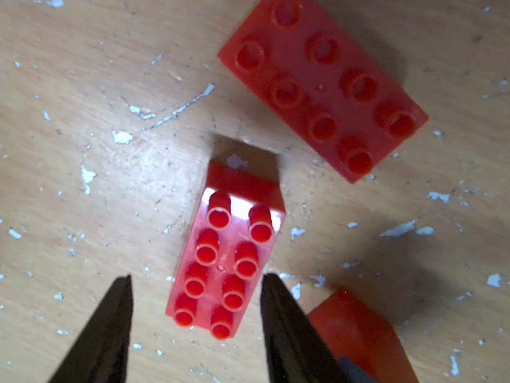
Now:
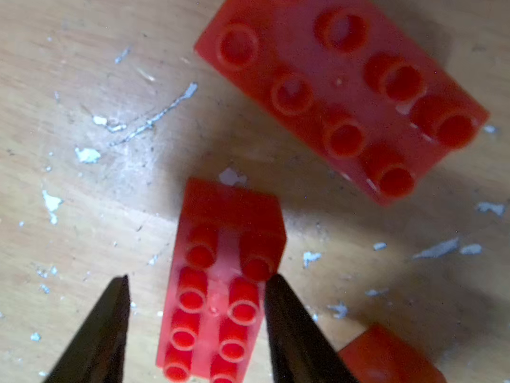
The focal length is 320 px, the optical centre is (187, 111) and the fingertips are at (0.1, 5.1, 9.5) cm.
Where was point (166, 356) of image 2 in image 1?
[176, 306]
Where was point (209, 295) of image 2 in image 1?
[219, 254]
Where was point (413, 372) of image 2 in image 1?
[377, 338]
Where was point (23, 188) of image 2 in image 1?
[65, 162]
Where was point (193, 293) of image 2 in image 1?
[208, 248]
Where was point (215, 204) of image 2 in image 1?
[224, 181]
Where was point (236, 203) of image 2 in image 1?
[241, 184]
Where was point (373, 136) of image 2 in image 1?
[344, 127]
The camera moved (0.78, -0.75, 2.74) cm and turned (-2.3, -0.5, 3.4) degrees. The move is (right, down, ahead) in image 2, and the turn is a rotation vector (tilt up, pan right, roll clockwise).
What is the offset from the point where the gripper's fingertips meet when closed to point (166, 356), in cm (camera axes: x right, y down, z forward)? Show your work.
In image 1: (176, 306)
Lens distortion: small
Without the rotation = (176, 306) rotated by (2.3, 0.5, -3.4) degrees = (190, 289)
Disparity in y = 289 - 356 = -67 px
Pixels from centre = 289 - 111 = 178 px
Depth = (focal length * move down - pixels from centre * move ahead) / disparity = (320 * (-0.75) - 178 * 2.74) / (-67) = (-240 - 487.72) / (-67) = -727.72 / (-67) = 10.9 cm
Right of the camera ≈ -0.7 cm
Down from the camera ≈ 7.8 cm
Offset = (right, down, depth) - fingertips = (-0.7, 7.8, 10.9) - (0.1, 5.1, 9.5) = (-0.8, 2.7, 1.4) cm
Between the fingers? no
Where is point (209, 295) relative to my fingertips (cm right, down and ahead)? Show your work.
In image 1: (219, 254)
Lens distortion: small
Without the rotation = (219, 254) rotated by (2.3, 0.5, -3.4) degrees = (229, 237)
Disparity in y = 237 - 295 = -58 px
Pixels from centre = 237 - 111 = 126 px
Depth = (focal length * move down - pixels from centre * move ahead) / disparity = (320 * (-0.75) - 126 * 2.74) / (-58) = (-240 - 345.24) / (-58) = -585.24 / (-58) = 10.1 cm
Right of the camera ≈ 0.7 cm
Down from the camera ≈ 5.4 cm
Offset = (right, down, depth) - fingertips = (0.7, 5.4, 10.1) - (0.1, 5.1, 9.5) = (0.6, 0.3, 0.6) cm
Between the fingers? yes
